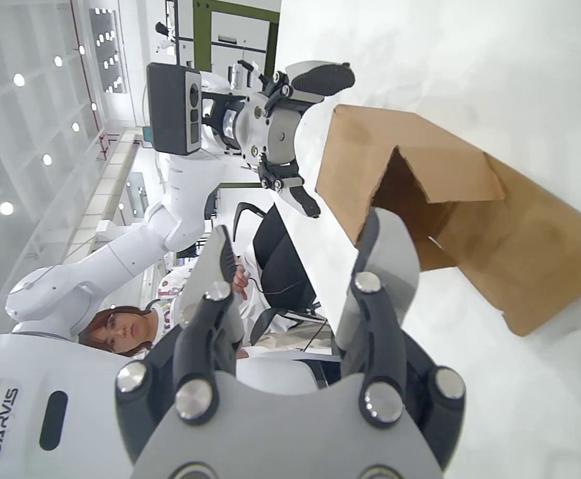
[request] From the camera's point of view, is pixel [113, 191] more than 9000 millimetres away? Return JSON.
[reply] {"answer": false}
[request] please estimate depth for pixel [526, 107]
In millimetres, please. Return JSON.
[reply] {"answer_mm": 131}
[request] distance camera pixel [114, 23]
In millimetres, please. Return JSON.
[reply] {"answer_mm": 4777}
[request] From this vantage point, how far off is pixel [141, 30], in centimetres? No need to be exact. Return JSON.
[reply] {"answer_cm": 484}
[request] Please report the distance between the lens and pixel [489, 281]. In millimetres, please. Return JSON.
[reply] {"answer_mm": 169}
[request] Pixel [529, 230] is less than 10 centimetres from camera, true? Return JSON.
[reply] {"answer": false}
